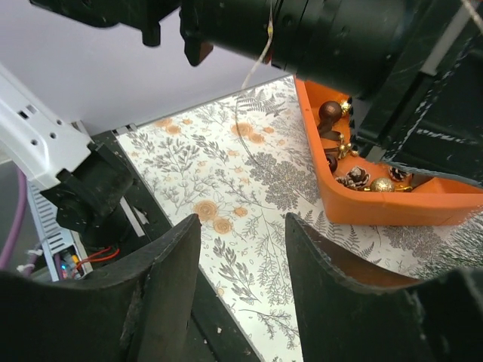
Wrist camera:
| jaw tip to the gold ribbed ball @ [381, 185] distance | 15 in |
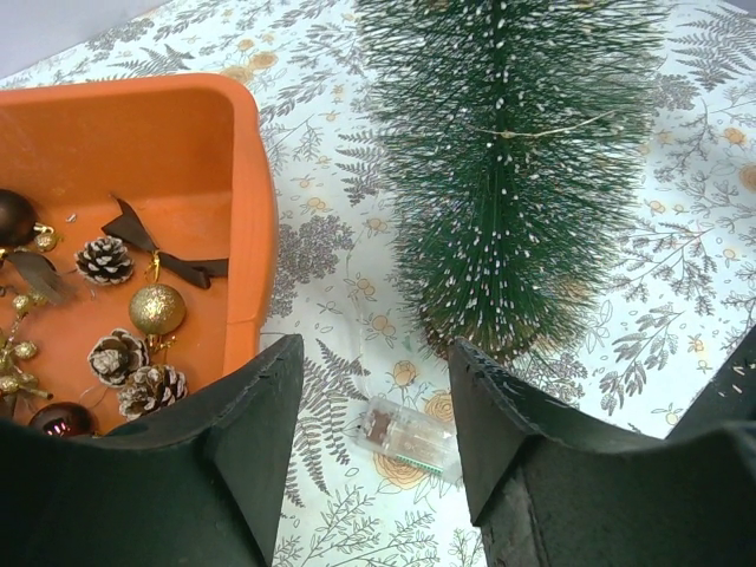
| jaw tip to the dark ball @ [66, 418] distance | 10 in |
